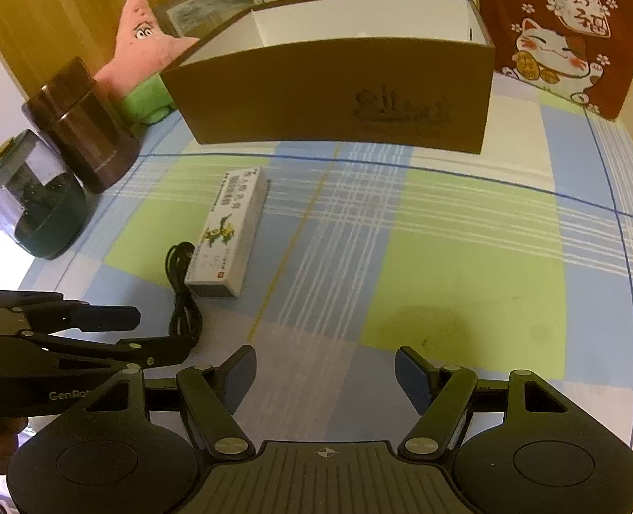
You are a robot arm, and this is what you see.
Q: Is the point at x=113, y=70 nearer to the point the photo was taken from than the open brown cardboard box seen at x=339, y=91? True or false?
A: false
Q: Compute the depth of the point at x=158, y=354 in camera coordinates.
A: Close to 16.7 centimeters.
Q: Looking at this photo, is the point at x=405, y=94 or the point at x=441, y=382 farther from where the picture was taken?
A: That's the point at x=405, y=94.
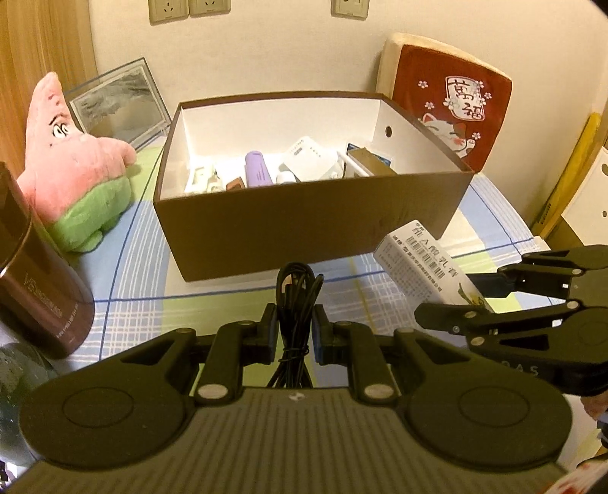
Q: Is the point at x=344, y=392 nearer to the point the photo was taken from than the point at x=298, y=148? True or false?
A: true
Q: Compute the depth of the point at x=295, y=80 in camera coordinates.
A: Close to 57.2 centimeters.
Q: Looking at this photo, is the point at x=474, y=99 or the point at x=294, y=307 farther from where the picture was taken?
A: That's the point at x=474, y=99.
